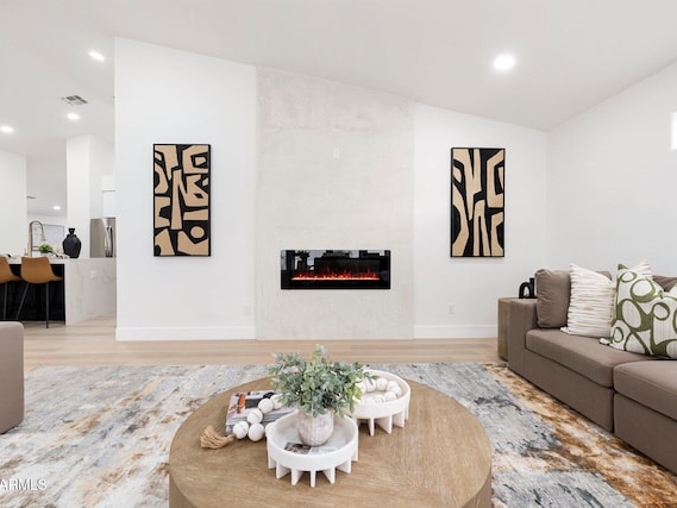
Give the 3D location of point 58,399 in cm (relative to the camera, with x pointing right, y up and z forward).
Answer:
(-191, -99, 247)

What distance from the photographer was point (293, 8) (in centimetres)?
303

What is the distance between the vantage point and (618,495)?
4.89 feet

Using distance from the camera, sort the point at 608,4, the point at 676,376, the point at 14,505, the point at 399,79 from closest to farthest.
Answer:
1. the point at 14,505
2. the point at 676,376
3. the point at 608,4
4. the point at 399,79

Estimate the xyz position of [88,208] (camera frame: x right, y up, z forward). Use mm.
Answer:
(-4673, 845, 6747)

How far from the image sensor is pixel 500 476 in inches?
63.6

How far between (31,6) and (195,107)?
1.73m

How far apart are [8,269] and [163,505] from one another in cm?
490

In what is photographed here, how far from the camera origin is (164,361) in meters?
3.31

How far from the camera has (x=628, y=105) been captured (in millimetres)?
3096

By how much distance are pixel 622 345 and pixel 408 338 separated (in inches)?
87.4

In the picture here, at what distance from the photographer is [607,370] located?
6.55 ft

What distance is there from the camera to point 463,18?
109 inches

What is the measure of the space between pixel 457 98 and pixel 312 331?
3064 mm

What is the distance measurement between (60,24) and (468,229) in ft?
16.4

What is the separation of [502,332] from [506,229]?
4.74 ft

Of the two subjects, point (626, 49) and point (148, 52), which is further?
point (148, 52)

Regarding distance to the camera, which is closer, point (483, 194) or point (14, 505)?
point (14, 505)

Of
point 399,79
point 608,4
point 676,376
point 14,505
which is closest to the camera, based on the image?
point 14,505

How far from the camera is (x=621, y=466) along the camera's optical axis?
169 centimetres

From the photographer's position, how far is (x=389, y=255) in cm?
417

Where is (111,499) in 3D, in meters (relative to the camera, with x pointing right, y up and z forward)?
(-0.93, -1.00, 1.47)

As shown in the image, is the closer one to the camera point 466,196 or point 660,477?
point 660,477
